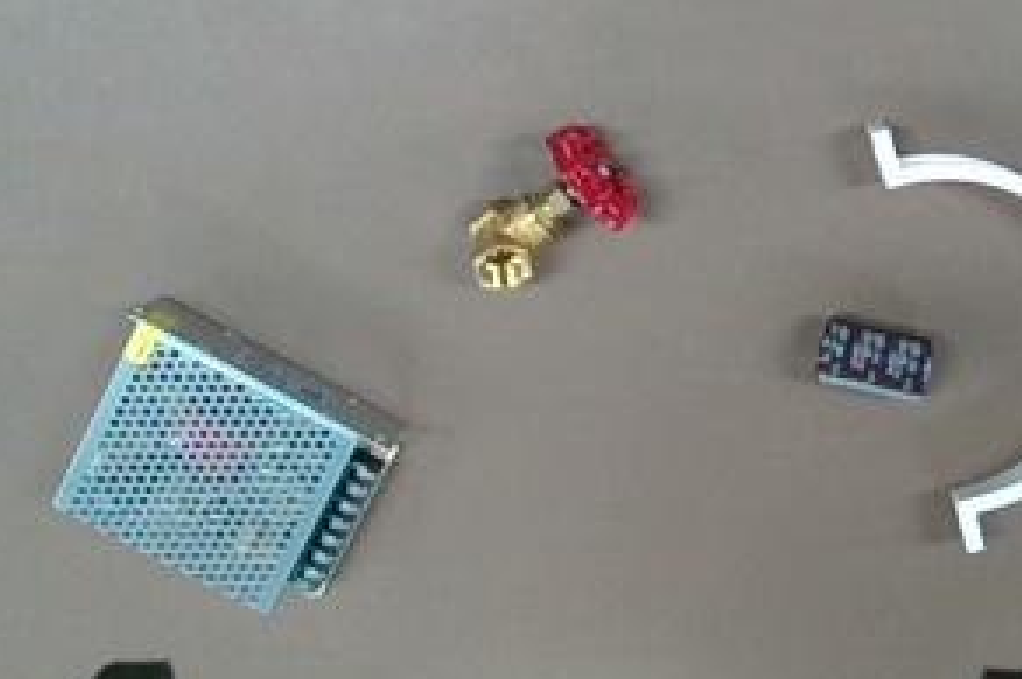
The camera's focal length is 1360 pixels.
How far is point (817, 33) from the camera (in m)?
0.600
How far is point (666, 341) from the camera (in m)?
0.625
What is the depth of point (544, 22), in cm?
60.2
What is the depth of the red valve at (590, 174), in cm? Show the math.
Real size ≈ 5.0 cm
Edges: (556, 129), (626, 222)
Size in the image = √((626 - 556)² + (222 - 129)²) = 116 px
Distance = focal length · real size / size in the image = 1360 · 5.0 / 116 = 58.6 cm
